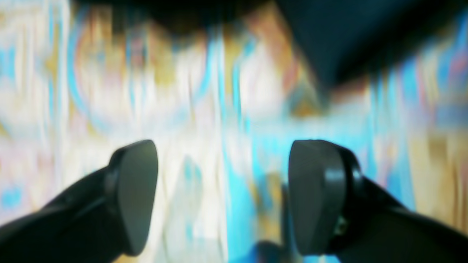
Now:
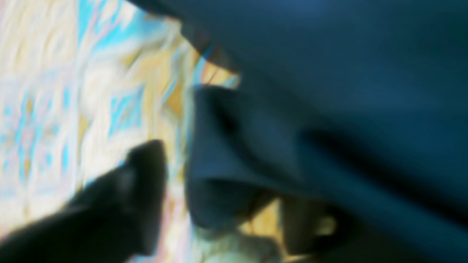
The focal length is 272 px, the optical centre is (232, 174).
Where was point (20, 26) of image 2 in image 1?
out of view
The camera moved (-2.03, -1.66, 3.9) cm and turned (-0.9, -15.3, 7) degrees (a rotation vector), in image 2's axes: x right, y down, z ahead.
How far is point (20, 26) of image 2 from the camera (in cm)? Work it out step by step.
Same point in image 1: out of view, so can't triangulate
Estimated depth ≈ 21.8 cm
